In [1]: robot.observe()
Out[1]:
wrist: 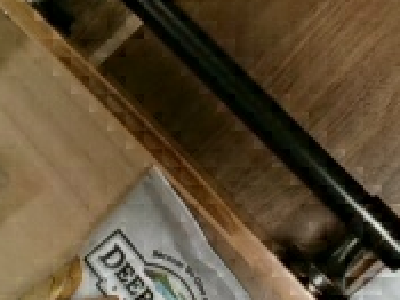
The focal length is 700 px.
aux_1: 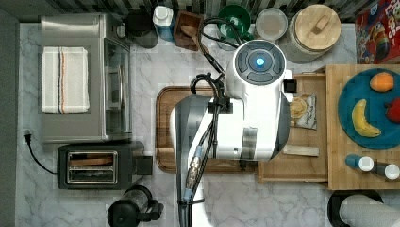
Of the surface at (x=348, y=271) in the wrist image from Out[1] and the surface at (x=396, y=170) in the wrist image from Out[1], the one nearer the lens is the surface at (x=348, y=271) in the wrist image from Out[1].
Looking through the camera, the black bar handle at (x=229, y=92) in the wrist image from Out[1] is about 0.391m away.
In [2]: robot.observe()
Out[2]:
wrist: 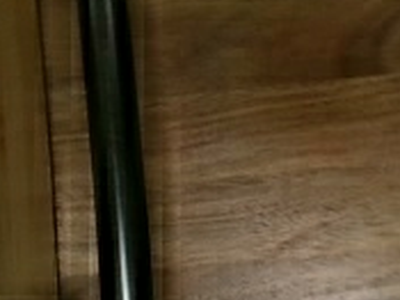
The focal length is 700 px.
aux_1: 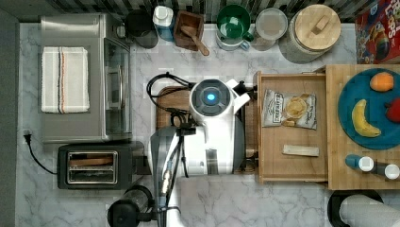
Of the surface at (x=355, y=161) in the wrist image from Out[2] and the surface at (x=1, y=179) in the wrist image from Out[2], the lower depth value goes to the surface at (x=1, y=179) in the wrist image from Out[2].
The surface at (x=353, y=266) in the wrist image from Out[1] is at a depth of 0.371m.
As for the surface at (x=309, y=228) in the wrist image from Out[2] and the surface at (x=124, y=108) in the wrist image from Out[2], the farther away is the surface at (x=309, y=228) in the wrist image from Out[2].
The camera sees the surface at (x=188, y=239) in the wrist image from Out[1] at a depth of 0.422m.
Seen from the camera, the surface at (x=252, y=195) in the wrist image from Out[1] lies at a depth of 0.455m.
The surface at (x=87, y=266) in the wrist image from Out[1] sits 0.420m from the camera.
